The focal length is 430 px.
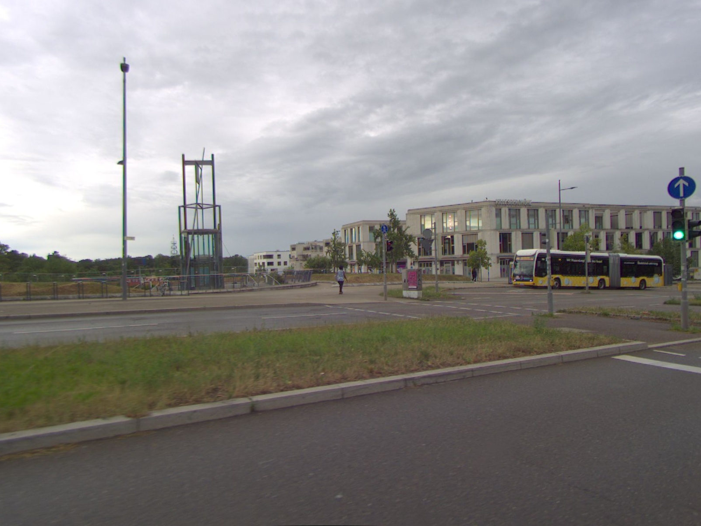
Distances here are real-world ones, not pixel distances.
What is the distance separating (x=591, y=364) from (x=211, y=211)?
36.3 metres

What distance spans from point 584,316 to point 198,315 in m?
11.8

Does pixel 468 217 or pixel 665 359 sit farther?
pixel 468 217

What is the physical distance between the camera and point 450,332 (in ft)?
28.1

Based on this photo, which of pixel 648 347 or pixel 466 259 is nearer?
pixel 648 347

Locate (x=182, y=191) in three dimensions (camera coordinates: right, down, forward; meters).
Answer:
(-15.22, -6.23, 38.30)

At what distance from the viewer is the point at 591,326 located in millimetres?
11237

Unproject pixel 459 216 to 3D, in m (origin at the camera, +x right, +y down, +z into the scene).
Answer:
(18.87, -7.77, 76.02)

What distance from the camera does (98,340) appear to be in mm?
6664

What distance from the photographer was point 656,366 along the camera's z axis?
279 inches

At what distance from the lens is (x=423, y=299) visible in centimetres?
1955

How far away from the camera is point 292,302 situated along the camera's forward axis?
17126 mm

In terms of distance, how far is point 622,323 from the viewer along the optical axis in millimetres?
11932

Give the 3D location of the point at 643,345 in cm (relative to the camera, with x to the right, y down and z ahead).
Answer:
(564, 153, 862)

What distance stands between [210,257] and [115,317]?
2931 cm

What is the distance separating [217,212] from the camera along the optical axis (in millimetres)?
38867

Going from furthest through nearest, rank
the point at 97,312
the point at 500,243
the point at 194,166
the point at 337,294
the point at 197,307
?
the point at 500,243, the point at 194,166, the point at 337,294, the point at 197,307, the point at 97,312

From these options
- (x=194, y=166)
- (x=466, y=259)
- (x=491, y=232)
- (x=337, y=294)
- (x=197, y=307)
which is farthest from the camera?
(x=491, y=232)

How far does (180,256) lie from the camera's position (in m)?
37.5

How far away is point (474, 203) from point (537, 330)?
224 feet

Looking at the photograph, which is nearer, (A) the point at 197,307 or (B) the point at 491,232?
(A) the point at 197,307

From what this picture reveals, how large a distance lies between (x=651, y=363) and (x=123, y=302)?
14839 millimetres

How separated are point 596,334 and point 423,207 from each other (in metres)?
72.4
